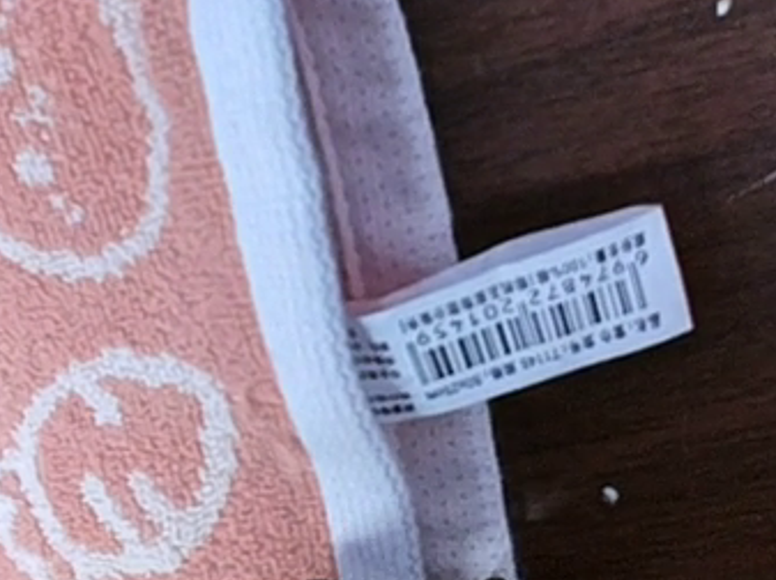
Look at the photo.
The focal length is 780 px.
1. Suppose two copies of the orange towel at (3, 401) slid sideways at the same speed in opposite directions. Which way, right or left, is the one that exits the photo last going?
right
2. Which way must the camera pan, left or right, for the orange towel at (3, 401) to arrive at the middle of the frame?
left
